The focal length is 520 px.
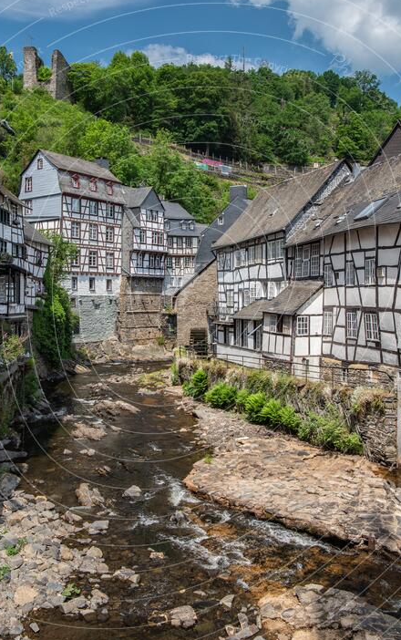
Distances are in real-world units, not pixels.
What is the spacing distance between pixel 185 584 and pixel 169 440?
463 inches

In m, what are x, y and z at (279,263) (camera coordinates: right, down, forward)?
(4.69, -3.35, 31.06)

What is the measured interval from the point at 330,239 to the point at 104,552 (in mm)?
18207

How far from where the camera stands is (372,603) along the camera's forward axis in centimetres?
1157

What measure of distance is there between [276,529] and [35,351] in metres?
24.5

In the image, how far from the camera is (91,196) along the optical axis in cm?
4727

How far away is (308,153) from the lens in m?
66.9

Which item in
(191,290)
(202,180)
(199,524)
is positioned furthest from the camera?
(202,180)

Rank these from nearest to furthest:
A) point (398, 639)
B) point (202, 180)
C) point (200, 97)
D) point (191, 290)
point (398, 639) < point (191, 290) < point (200, 97) < point (202, 180)

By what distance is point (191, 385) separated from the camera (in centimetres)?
3166

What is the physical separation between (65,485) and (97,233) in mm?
33932

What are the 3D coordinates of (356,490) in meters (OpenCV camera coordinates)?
(5.03, 5.50, 16.99)

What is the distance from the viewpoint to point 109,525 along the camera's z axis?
15.4 m

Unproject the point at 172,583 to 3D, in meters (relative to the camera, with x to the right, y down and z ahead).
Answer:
(-0.66, 6.24, 12.46)

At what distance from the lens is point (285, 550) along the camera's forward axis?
14008 mm

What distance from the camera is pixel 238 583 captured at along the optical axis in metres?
12.4

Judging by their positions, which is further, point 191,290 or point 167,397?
point 191,290

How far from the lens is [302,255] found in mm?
28925

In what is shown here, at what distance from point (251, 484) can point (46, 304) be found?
25084 mm

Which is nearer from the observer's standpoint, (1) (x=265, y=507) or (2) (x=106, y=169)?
(1) (x=265, y=507)

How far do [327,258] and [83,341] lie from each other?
27723 millimetres

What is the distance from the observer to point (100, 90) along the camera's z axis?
241ft

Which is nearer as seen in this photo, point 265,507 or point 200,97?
point 265,507
